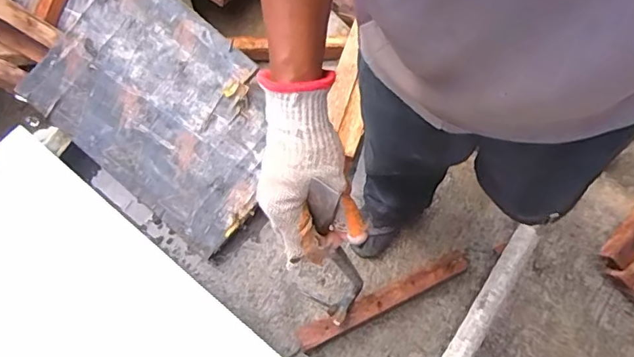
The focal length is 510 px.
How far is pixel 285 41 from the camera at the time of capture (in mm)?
379

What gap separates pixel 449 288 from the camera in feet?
3.833

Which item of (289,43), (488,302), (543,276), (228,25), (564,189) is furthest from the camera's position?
(228,25)

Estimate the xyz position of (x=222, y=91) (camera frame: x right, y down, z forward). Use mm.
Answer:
(-217, -201, 1135)

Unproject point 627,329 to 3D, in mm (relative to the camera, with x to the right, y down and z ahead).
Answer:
(658, 314, 1129)

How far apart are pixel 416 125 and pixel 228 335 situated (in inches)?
30.38

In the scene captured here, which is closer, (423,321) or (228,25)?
(423,321)

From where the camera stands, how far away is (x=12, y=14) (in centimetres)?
116.7

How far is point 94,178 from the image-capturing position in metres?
1.240

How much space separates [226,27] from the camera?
1.376 meters

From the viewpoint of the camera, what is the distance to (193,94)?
1.138 m

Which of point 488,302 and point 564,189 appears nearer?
point 564,189

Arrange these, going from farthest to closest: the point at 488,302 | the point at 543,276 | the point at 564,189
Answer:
the point at 543,276, the point at 488,302, the point at 564,189

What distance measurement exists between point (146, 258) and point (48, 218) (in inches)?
9.24

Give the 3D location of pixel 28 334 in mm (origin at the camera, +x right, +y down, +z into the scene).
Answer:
(-596, 317, 1064)

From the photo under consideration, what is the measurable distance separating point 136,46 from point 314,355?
788 mm

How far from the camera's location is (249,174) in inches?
45.15

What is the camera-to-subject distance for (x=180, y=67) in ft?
3.710

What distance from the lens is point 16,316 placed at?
41.97 inches

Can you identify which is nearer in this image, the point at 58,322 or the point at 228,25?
the point at 58,322

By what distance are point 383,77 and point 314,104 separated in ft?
0.706

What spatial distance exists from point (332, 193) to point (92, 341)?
0.924 meters

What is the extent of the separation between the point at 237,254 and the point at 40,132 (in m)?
0.539
